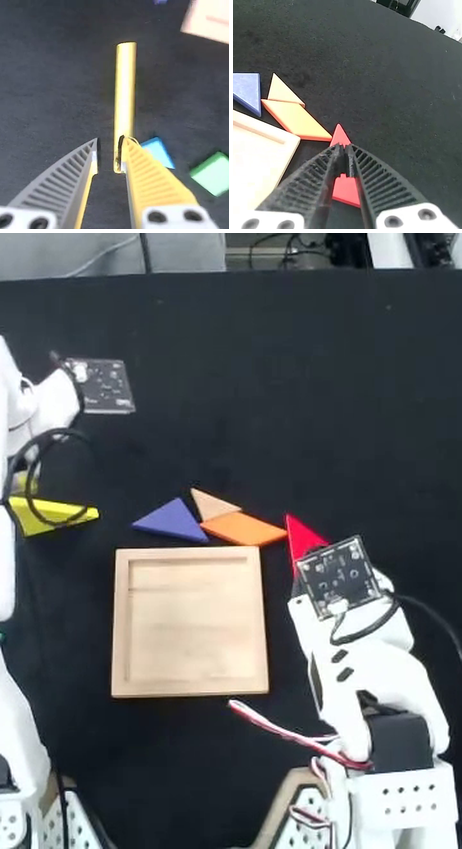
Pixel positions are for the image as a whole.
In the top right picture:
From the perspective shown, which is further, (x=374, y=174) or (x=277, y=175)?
(x=277, y=175)

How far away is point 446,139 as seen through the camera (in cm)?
24.6

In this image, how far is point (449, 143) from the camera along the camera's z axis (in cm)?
24.4

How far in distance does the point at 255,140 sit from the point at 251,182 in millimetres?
35

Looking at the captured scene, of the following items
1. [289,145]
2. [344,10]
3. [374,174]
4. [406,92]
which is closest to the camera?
[374,174]

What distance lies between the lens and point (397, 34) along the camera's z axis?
33.2 centimetres

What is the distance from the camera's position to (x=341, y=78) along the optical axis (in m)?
0.252

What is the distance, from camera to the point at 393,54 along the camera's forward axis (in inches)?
11.91

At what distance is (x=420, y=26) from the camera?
0.364 metres

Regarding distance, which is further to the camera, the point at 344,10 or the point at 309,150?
the point at 344,10

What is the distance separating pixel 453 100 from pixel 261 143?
9.40 inches

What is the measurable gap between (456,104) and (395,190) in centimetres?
23.3

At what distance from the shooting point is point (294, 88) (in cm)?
22.7

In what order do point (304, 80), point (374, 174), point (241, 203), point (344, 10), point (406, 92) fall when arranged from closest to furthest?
point (374, 174) < point (241, 203) < point (304, 80) < point (406, 92) < point (344, 10)

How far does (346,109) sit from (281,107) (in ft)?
0.212

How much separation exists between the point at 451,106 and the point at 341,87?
0.486ft

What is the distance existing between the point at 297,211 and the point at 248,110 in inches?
5.78

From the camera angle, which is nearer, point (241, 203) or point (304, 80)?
point (241, 203)

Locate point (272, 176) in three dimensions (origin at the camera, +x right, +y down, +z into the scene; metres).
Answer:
(-0.059, 0.049, 0.176)

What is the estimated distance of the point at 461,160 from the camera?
9.28 inches

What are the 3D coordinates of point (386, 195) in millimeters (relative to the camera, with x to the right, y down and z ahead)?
(16, 33, 89)

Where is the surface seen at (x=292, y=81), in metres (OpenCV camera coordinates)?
(-0.058, -0.035, 0.231)

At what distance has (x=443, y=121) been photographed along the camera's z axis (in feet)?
0.852
